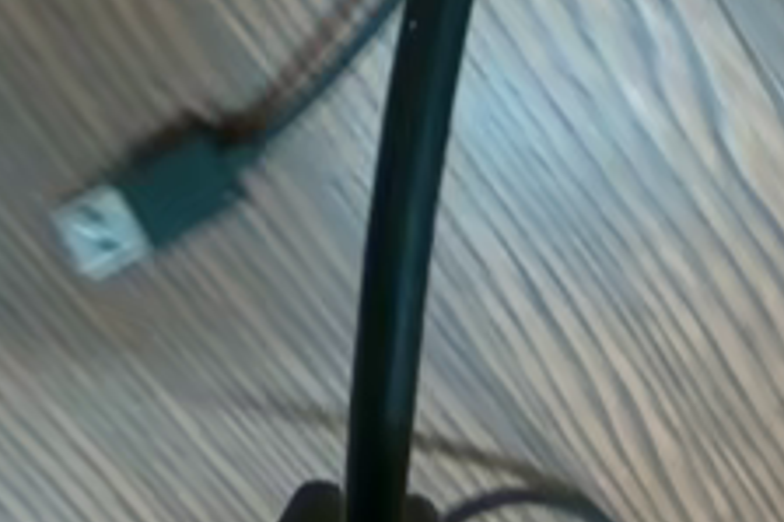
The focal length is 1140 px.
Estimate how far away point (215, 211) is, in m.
0.20
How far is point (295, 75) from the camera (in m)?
0.19
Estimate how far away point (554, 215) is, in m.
0.20
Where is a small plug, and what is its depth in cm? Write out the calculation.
Position in the image: (173, 190)
Edge pixels: (67, 257), (230, 148)
Size in pixels = √((230 − 67)² + (257 − 148)²) = 196 px
Actual size ≈ 3.4 cm
Distance = focal length × actual size ÷ size in pixels = 1140 × 3.4 ÷ 196 = 19.8 cm
